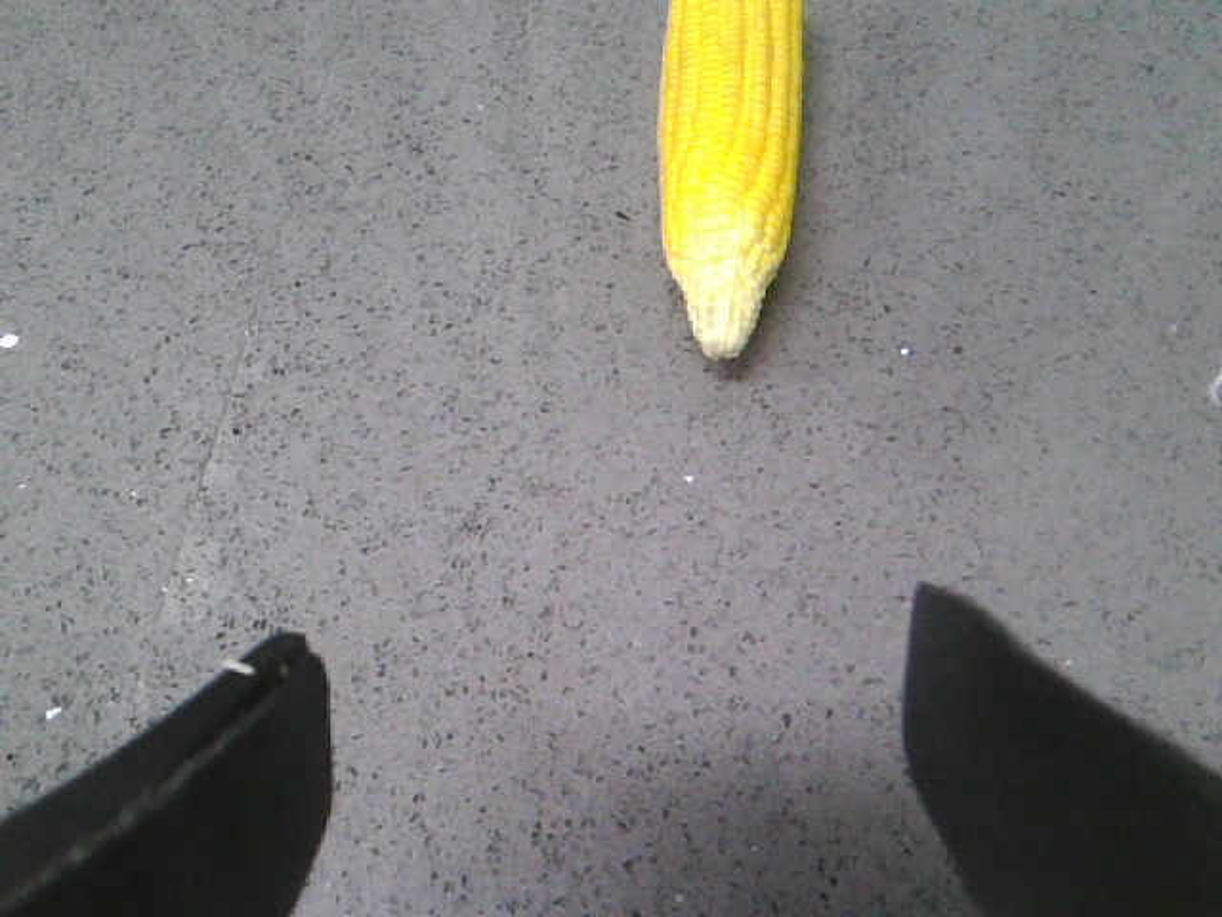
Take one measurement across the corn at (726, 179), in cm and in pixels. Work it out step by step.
Physical size ≈ 4.4 cm
Opposite edges: (661, 179), (795, 179)
Size in the image = 795 - 661 = 134 px
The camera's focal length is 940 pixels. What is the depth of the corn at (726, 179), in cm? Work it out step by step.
Distance from the camera = focal length * physical size / size in the image = 940 * 4.4 / 134 = 30.9 cm
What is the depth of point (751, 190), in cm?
29.8
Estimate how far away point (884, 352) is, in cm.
31.4
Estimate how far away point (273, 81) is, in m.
0.386
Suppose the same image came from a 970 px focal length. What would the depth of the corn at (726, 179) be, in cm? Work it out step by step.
Distance from the camera = focal length * physical size / size in the image = 970 * 4.4 / 134 = 31.9 cm
